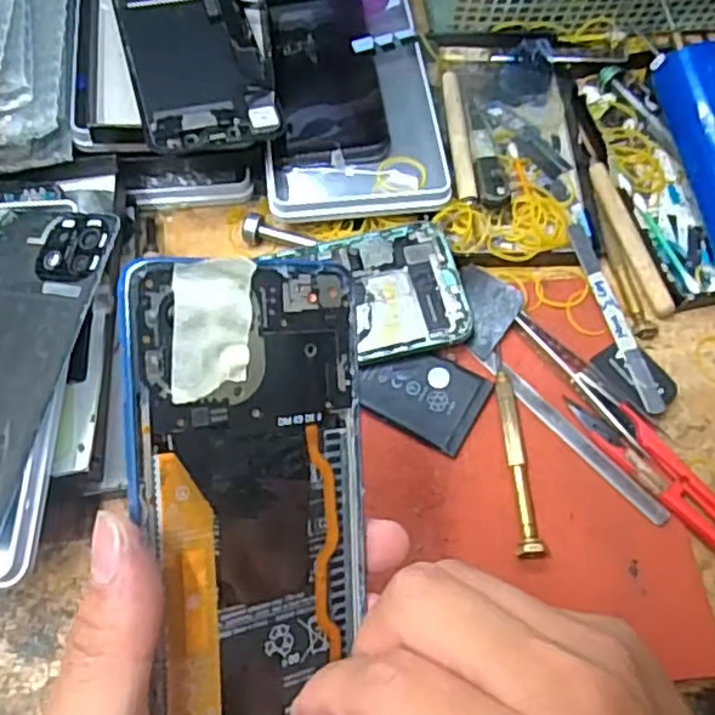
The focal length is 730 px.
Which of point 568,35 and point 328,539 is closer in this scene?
point 328,539

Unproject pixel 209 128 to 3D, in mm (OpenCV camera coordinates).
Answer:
(-74, -115, 363)

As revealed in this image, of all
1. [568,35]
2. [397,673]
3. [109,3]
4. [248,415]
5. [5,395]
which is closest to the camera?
[397,673]

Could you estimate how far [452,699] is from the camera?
0.178 metres

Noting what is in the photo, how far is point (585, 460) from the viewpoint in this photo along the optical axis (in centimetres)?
35.4

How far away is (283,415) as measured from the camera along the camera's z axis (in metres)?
0.219

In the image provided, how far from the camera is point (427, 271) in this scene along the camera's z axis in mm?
386

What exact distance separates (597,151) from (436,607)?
32.4cm

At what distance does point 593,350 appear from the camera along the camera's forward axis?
1.245ft

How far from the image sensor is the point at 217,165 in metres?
0.414

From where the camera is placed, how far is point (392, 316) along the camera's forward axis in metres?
0.380

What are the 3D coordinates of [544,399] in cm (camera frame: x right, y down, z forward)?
(9.4, 2.1, 36.7)

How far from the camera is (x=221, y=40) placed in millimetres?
400

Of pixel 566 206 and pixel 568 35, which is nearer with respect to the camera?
pixel 566 206

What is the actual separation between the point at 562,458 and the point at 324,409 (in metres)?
0.171

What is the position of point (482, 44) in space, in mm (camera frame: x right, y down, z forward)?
(81, -204, 474)

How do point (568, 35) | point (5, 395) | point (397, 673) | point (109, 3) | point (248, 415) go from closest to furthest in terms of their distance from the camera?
1. point (397, 673)
2. point (248, 415)
3. point (5, 395)
4. point (109, 3)
5. point (568, 35)

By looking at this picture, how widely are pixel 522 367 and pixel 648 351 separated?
0.233ft

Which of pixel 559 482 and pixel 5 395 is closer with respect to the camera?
pixel 5 395

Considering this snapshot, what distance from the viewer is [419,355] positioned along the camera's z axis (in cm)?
37.3

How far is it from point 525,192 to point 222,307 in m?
0.271

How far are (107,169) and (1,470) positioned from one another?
6.77 inches

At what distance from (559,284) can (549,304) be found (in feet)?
0.043
